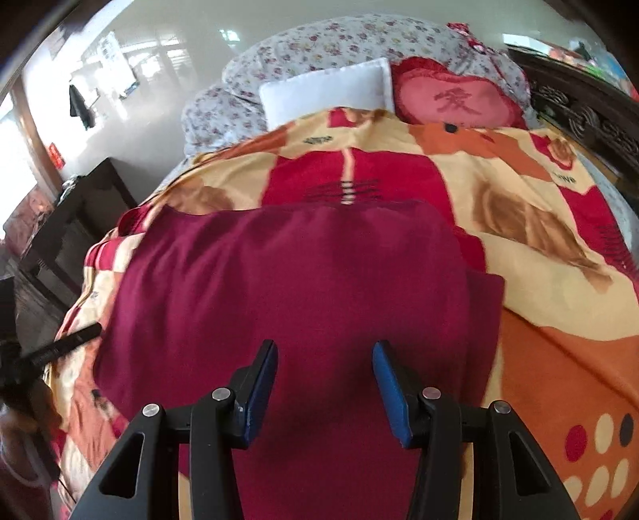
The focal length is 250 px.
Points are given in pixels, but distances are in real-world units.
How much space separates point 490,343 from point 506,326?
0.154 feet

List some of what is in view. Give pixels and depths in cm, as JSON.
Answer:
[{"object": "maroon garment", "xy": [287, 288], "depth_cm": 16.6}, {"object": "heart-shaped pillow", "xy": [455, 100], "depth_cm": 45.9}]

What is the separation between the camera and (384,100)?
544mm

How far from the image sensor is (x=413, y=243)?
16.3 cm

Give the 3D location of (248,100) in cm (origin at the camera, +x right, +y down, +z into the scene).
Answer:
(-25.5, -63.5, 65.3)

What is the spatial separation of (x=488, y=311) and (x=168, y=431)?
178 mm

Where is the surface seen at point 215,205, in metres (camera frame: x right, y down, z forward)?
(-0.170, -0.125, 0.353)

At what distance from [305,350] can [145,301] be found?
173 millimetres

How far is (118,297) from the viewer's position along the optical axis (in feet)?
0.720

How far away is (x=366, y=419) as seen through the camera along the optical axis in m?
0.115

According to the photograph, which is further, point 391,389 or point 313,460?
point 313,460

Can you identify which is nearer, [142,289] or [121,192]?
[142,289]

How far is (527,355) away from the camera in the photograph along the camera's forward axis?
0.136 m

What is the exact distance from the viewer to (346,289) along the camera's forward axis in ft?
0.507

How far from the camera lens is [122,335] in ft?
0.597

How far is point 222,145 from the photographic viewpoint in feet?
2.450

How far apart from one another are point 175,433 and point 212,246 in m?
0.180

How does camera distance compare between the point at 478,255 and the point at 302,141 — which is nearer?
the point at 478,255
